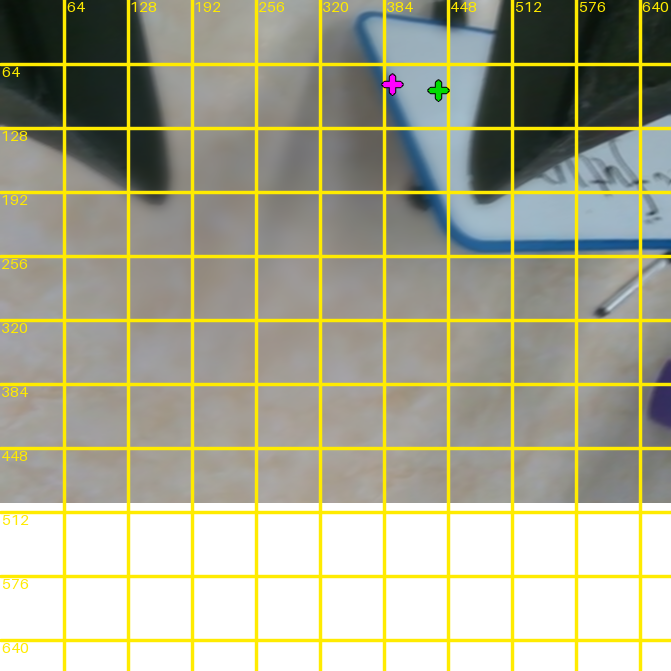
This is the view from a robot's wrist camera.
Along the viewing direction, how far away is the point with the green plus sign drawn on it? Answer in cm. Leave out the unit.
37.9
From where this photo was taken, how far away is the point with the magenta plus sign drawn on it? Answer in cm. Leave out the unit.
36.6
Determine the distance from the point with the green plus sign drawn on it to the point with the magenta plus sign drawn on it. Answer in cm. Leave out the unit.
3.4
